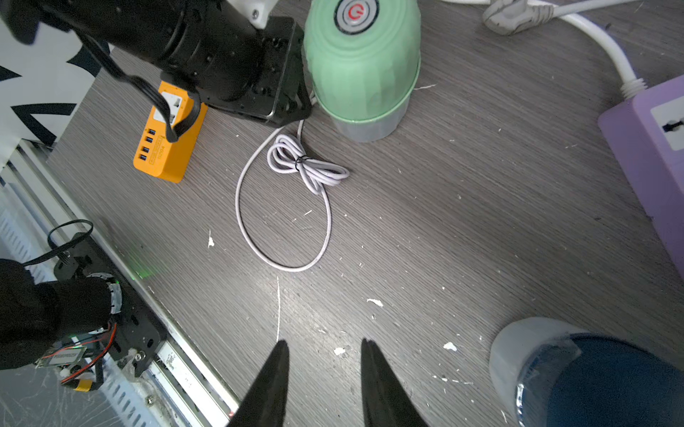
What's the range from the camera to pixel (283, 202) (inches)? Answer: approx. 10.8 inches
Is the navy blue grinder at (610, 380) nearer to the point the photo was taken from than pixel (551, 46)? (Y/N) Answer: Y
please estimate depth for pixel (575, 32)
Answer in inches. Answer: approx. 8.7 inches
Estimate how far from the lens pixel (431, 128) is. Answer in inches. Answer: approx. 9.6 inches
